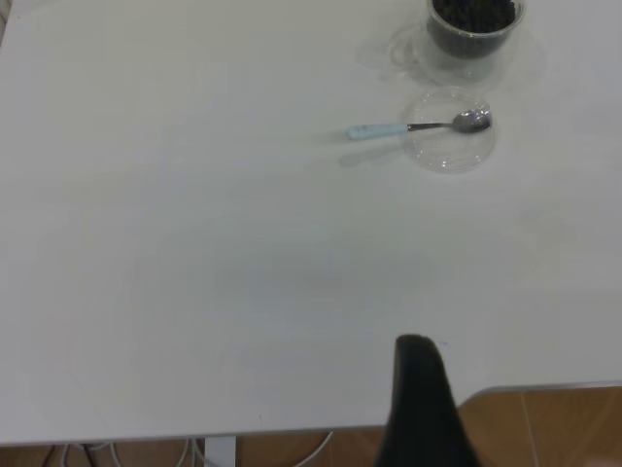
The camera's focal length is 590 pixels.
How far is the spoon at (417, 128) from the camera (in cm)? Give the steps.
Actual size ≈ 13.2 cm
Edges: (350, 138), (491, 118)
Size in the image = √((491 − 350)² + (138 − 118)²) = 142 px
Distance from the camera = focal length × actual size / size in the image = 590 × 13.2 / 142 = 54.8 cm
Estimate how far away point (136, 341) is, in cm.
47.0
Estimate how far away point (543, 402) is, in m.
1.176
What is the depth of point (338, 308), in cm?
48.0
